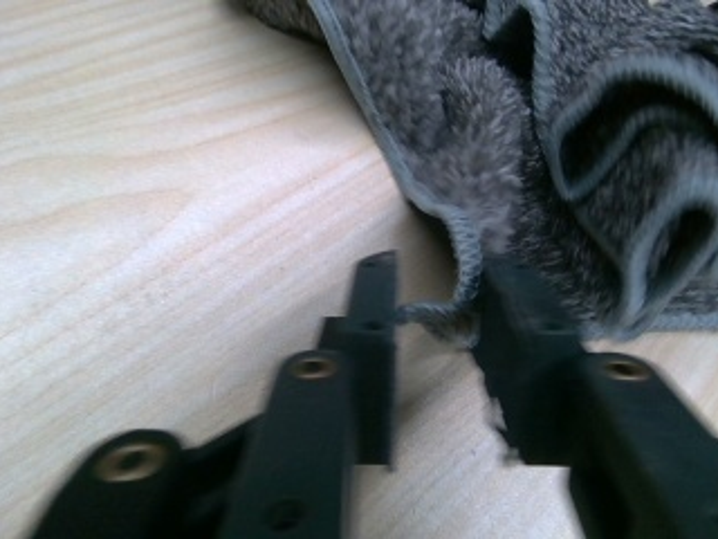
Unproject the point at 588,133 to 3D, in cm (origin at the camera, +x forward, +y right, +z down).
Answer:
(12.3, 6.0, -3.6)

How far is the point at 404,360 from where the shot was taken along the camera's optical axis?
124 millimetres

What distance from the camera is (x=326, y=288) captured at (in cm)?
13.1

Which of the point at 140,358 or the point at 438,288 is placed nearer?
the point at 140,358

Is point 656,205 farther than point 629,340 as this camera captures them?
No

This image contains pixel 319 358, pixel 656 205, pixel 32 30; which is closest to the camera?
pixel 319 358

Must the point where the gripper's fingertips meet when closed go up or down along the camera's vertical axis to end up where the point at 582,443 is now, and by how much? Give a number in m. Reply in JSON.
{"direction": "down", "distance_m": 0.017}

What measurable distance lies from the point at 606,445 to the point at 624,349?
8.6 centimetres

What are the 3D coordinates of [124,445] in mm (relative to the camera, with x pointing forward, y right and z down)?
(64, -29, 22)

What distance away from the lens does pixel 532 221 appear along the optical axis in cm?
13.4

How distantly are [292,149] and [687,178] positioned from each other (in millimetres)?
106

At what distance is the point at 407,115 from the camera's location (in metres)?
0.15

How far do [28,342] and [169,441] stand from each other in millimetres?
67

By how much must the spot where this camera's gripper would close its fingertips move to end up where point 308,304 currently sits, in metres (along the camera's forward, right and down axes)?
(0.015, -0.032, 0.001)

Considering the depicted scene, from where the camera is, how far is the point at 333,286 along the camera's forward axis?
0.13 metres

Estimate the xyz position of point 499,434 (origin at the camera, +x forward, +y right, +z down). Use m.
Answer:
(0.120, 0.035, 0.041)

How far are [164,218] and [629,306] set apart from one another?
0.12m

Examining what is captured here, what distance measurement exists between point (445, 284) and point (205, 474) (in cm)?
8.6

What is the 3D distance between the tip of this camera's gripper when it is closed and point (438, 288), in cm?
2.4

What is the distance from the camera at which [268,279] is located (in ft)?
0.42

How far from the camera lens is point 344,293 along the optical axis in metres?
0.13

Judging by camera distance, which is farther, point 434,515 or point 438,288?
point 438,288

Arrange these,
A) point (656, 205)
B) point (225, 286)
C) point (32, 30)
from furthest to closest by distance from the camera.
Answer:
point (32, 30), point (225, 286), point (656, 205)

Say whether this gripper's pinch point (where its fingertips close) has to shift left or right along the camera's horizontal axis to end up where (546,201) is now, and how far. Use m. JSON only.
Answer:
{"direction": "right", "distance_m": 0.034}

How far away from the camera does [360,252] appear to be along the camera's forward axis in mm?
138

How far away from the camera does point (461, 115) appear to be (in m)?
0.15

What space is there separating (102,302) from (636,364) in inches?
4.41
